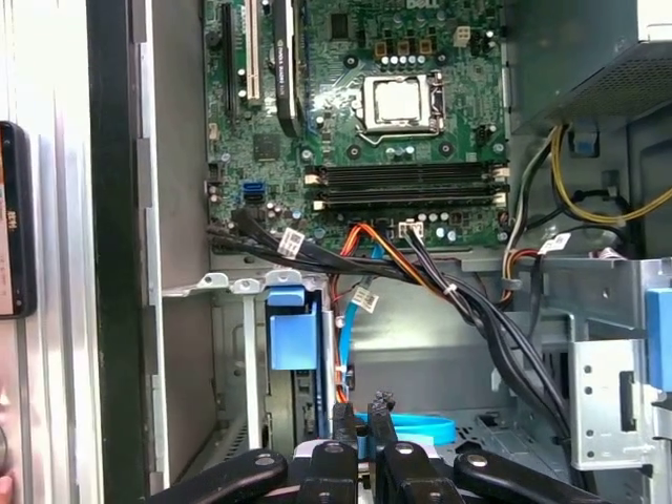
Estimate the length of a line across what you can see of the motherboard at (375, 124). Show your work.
Physical size ≈ 24.3 cm
Endpoints: (207, 124), (504, 124)
Size in pixels = 504 - 207 = 297 px
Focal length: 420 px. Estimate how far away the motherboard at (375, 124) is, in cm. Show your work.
Depth = focal length * physical size / size in pixels = 420 * 24.3 / 297 = 34.4 cm
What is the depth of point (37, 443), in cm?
35.8
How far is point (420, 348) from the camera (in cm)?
35.4
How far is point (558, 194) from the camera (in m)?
0.312
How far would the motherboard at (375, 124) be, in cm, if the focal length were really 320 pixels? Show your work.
Depth = focal length * physical size / size in pixels = 320 * 24.3 / 297 = 26.2 cm
